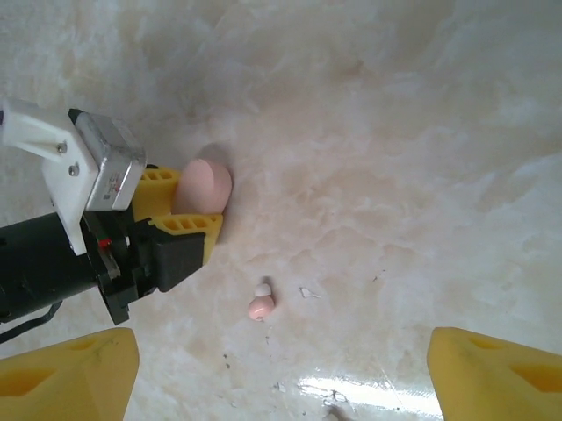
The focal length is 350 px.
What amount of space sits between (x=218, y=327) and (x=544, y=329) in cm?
22.6

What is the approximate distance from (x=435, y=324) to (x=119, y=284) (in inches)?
7.45

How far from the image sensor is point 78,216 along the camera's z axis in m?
0.183

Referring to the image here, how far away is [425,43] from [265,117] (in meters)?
0.118

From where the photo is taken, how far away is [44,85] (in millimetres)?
475

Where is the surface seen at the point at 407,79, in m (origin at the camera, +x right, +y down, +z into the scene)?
(0.075, -0.080, 0.204)

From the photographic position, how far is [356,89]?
0.222m

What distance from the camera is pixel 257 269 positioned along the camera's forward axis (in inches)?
10.61

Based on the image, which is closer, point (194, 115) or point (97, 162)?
point (97, 162)

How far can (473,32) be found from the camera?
184 millimetres

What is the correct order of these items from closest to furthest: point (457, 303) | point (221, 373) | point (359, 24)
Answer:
point (457, 303) → point (359, 24) → point (221, 373)

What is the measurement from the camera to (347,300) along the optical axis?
8.96 inches

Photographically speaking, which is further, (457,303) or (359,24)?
(359,24)

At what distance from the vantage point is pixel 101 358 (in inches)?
3.01

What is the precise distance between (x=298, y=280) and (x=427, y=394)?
10.5 cm

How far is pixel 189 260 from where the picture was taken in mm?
246

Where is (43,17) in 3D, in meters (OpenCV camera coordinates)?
(-0.327, -0.272, 0.471)

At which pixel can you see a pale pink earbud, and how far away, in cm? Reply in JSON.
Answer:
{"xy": [261, 306], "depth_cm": 25.3}
